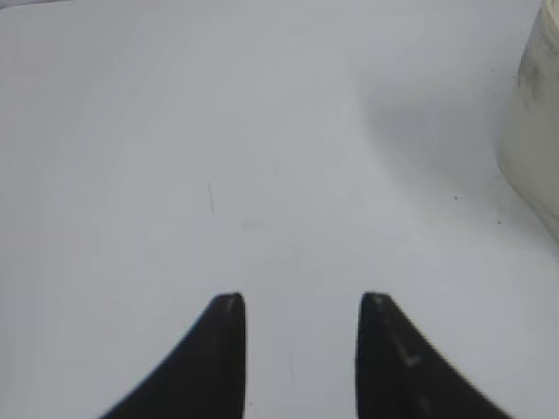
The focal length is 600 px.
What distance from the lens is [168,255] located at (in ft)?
1.439

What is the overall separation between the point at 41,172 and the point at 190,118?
0.133 m

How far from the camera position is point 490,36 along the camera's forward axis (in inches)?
23.26

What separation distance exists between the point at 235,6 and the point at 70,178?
11.25 inches

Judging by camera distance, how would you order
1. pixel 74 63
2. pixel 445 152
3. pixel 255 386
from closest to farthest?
pixel 255 386
pixel 445 152
pixel 74 63

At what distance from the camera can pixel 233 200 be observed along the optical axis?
1.541ft

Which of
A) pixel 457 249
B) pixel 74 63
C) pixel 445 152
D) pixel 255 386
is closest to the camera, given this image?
pixel 255 386

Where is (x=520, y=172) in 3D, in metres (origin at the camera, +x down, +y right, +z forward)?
(-0.026, 0.167, 0.418)

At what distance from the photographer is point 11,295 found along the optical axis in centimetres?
42.5

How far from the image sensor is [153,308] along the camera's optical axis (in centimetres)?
41.0

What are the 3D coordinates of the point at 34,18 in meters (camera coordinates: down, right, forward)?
(-0.214, -0.274, 0.673)

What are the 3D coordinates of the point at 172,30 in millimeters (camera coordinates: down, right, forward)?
(-193, -115, 640)

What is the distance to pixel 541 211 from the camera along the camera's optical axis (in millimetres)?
410

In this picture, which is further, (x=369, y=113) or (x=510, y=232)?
(x=369, y=113)

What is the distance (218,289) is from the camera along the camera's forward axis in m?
0.416

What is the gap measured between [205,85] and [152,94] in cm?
5.0

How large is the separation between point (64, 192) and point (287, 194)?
0.589 feet

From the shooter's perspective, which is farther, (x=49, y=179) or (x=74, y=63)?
(x=74, y=63)

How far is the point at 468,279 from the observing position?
16.03 inches

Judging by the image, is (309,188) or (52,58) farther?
(52,58)

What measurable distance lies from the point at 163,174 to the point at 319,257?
15.3 centimetres

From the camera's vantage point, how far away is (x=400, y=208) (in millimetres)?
452

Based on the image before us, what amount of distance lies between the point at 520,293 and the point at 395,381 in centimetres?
34.1
